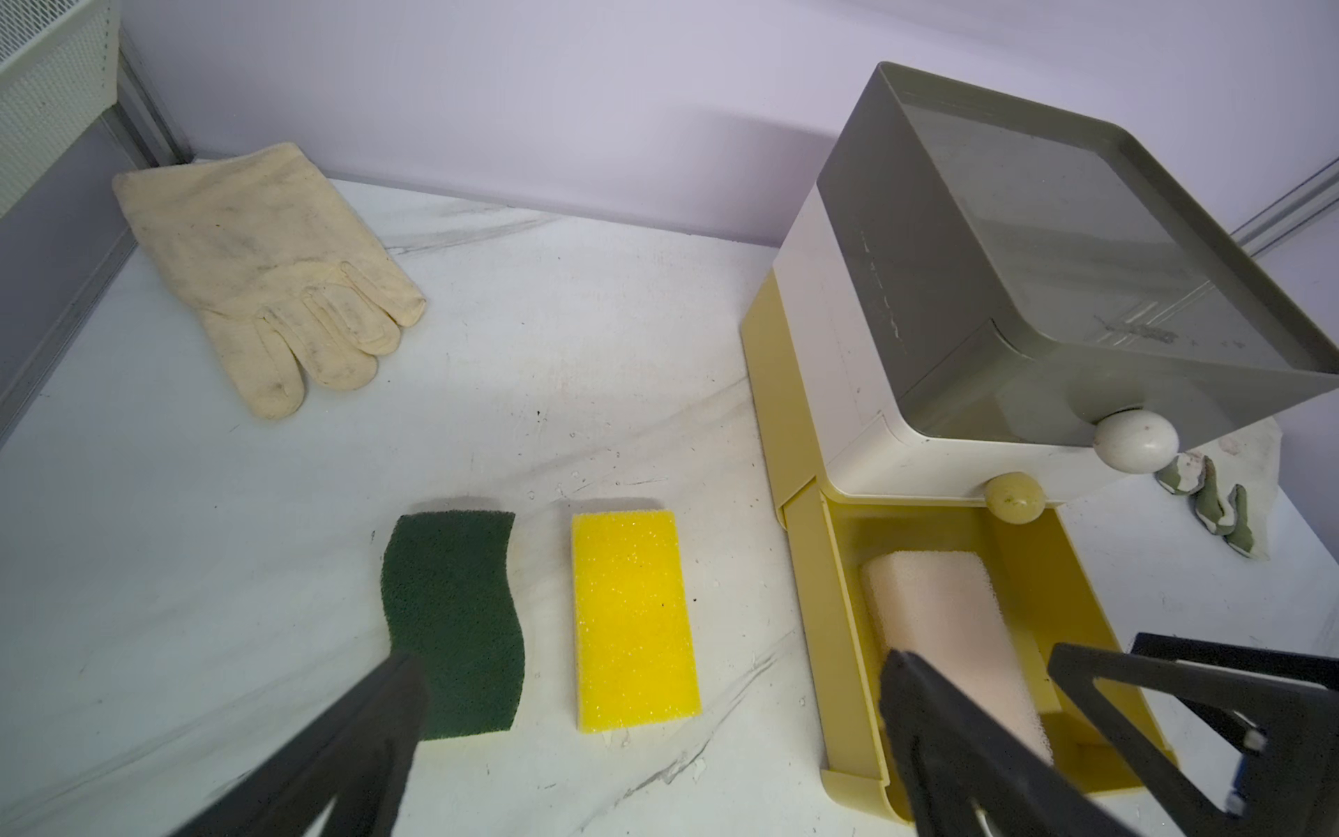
Does the yellow sponge @ <634, 637> sit sideways between the cream glove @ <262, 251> and the image's left edge?
no

Keeping the cream glove visible while masking the yellow sponge @ <634, 637>, from which side of the image should a card slide in: right or left?
right

If detections are sorted by top-left-origin y in ascending order, which comes first, the green-topped sponge @ <448, 605> or the cream glove?
the cream glove

